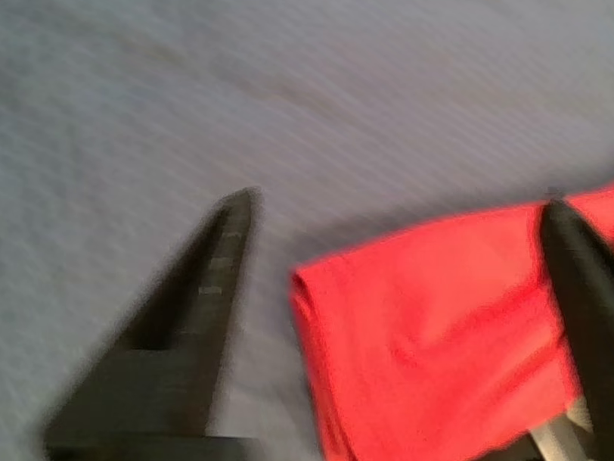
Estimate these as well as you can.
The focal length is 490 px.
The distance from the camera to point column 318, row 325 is 20.1 cm.
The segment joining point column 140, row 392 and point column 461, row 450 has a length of 19.9 cm.
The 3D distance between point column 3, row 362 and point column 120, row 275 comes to 5.2 cm.
